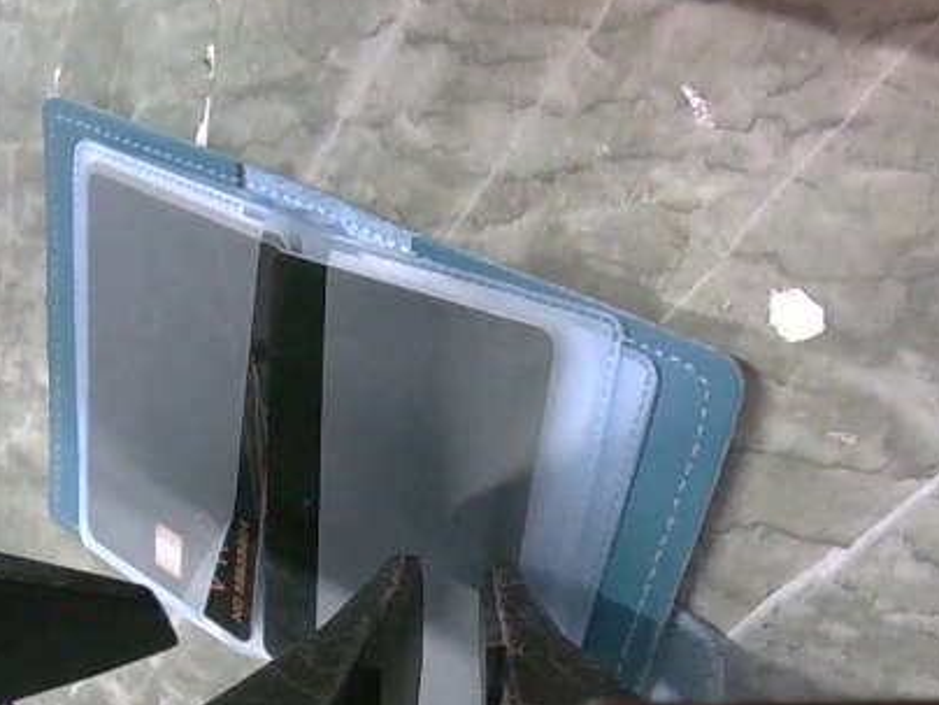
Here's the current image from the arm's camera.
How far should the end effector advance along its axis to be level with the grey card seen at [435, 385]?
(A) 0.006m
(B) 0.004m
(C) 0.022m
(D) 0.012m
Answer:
C
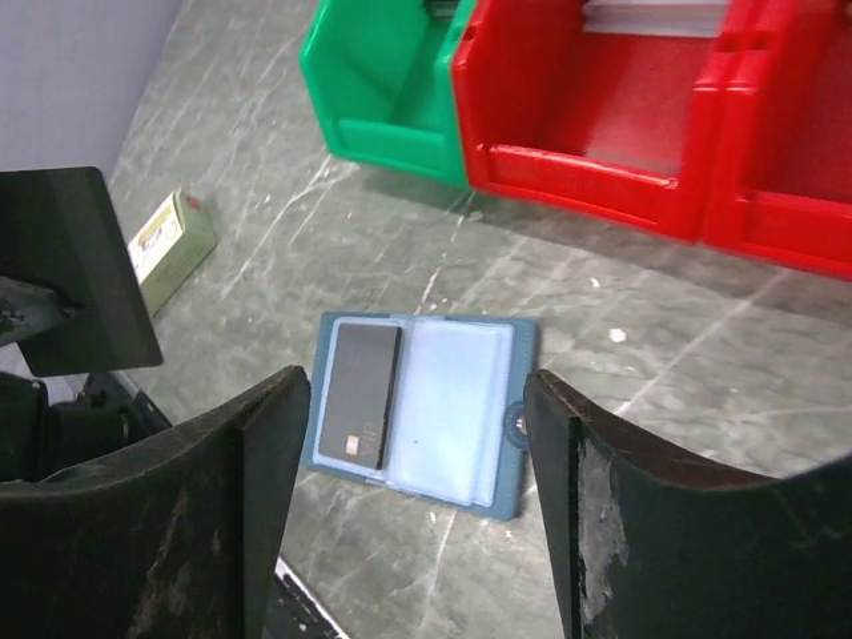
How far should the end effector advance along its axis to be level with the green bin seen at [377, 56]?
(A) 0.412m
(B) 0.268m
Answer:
B
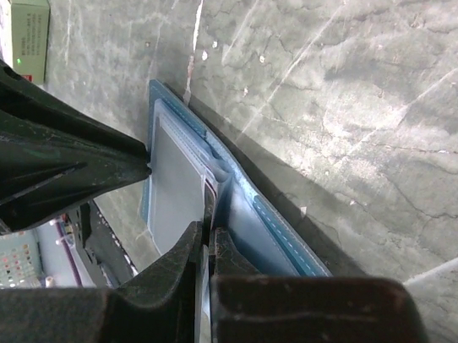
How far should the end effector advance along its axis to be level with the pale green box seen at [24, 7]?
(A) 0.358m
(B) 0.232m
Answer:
B
